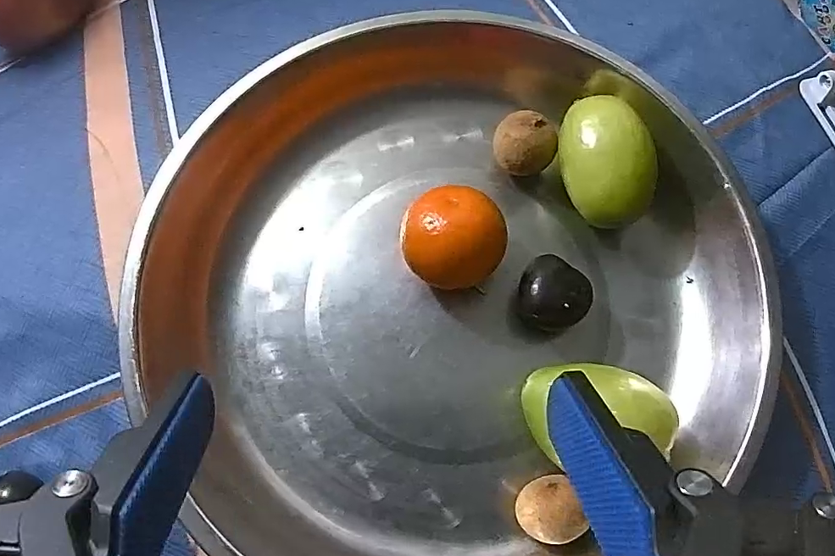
Q1. Suppose the planner flips the frame vertically. Which side, left or right, holds the dark plum?
a. right
b. left
A1. a

Q2. Turning the camera which way, right or left, would succeed in moving the steel plate @ (227, 168) toward the centre of the frame?
a. left
b. right
A2. a

